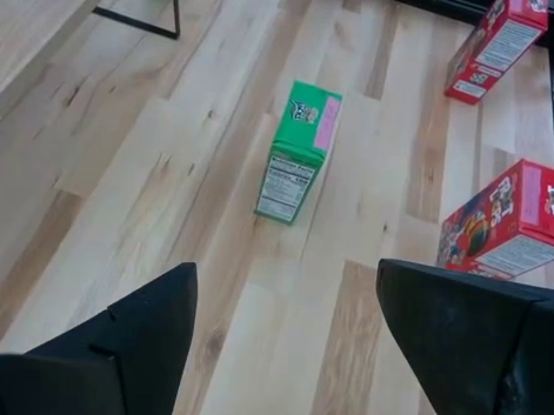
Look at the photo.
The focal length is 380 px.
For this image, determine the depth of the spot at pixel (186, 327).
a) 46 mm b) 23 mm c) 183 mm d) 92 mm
d)
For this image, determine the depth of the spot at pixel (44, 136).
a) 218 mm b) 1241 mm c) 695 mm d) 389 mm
d)
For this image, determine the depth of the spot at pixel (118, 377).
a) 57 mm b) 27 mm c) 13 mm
a)
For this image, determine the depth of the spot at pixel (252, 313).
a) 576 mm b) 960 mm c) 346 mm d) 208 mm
c)
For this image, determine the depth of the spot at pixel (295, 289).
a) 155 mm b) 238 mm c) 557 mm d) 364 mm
d)
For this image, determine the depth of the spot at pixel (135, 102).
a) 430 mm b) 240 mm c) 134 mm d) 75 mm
a)
